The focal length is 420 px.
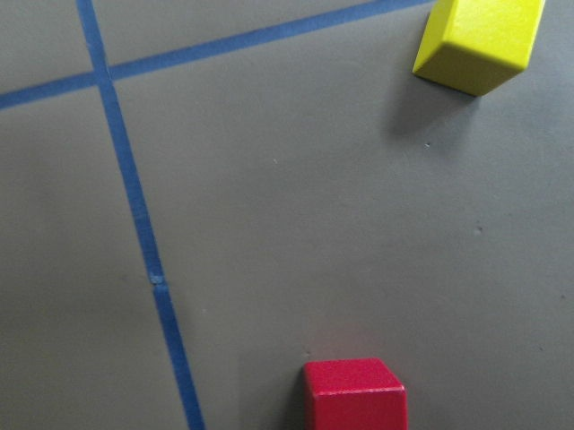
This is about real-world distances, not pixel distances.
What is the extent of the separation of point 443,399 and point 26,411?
0.257 meters

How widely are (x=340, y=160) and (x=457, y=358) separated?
0.148m

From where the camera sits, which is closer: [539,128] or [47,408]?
[47,408]

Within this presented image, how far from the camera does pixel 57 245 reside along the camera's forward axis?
255 mm

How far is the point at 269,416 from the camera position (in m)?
0.258

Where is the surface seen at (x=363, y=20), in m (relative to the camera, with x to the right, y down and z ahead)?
(0.050, -0.129, 0.272)

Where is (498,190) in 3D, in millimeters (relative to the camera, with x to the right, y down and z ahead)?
(138, -18, 273)

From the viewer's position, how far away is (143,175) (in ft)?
0.853

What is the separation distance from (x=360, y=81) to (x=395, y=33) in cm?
4.0

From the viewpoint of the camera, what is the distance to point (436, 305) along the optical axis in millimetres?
267

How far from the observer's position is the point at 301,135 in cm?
26.7

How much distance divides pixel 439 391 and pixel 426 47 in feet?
0.707

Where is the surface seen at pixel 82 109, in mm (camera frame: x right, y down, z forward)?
(-127, -67, 259)

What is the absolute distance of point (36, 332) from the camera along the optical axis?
0.827 ft

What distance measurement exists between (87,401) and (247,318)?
0.356 ft

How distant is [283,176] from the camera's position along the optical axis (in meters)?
0.265

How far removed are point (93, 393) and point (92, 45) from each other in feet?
0.708

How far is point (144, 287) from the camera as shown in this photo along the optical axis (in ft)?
0.844

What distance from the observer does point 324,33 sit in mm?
270

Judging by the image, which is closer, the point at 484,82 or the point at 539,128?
the point at 484,82
